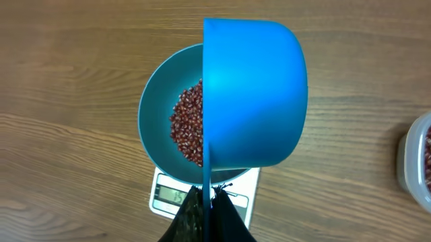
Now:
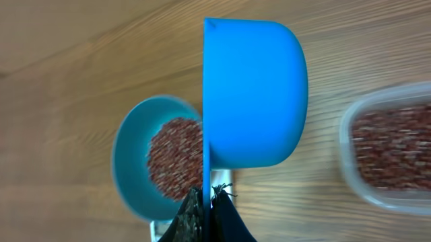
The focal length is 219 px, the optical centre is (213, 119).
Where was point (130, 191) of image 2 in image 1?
[152, 144]
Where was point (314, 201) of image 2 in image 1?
[344, 198]
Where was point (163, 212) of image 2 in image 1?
[190, 175]
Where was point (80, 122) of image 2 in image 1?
[78, 52]
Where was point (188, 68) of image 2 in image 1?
hidden
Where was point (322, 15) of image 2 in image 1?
[398, 18]
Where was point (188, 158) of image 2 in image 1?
hidden
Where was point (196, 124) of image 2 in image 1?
hidden
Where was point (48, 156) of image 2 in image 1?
[22, 82]
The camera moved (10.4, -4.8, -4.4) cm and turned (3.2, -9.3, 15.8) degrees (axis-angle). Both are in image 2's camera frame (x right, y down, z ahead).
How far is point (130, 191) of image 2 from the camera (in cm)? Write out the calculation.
Same point in image 1: (152, 144)
Lens distortion: small
Without the rotation = (152, 144) rotated by (-3.2, 9.3, -15.8) degrees = (199, 166)
Parallax in x = 199 - 130 = 69 px
Pixels from centre = 199 - 213 = -14 px
Depth = (focal length * move right - pixels from centre * move ahead) / parallax = (219 * 10.4 - (-14) * (-4.4)) / 69 = (2277.6 - 61.6) / 69 = 2216 / 69 = 32.1 cm
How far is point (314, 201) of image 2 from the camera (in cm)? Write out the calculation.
Same point in image 1: (344, 198)
Lens distortion: small
Without the rotation = (344, 198) rotated by (-3.2, 9.3, -15.8) degrees = (423, 173)
Parallax in x = 423 - 314 = 109 px
Pixels from centre = 423 - 213 = 210 px
Depth = (focal length * move right - pixels from centre * move ahead) / parallax = (219 * 10.4 - 210 * (-4.4)) / 109 = (2277.6 - (-924)) / 109 = 3201.6 / 109 = 29.4 cm
